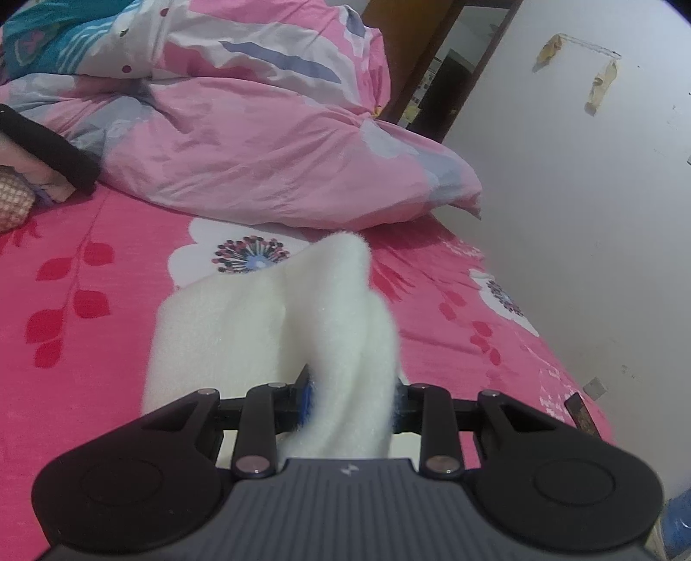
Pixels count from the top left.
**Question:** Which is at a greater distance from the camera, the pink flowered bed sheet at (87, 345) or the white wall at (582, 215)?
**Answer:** The white wall.

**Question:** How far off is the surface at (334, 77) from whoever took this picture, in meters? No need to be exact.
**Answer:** 0.55 meters.

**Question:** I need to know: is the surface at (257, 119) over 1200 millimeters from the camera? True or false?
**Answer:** False.

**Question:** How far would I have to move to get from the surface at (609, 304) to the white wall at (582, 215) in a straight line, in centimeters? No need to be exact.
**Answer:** 43 centimeters.

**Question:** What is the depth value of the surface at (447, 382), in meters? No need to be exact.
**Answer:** 0.41 meters.

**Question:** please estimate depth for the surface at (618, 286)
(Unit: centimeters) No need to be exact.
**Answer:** 100 centimeters.

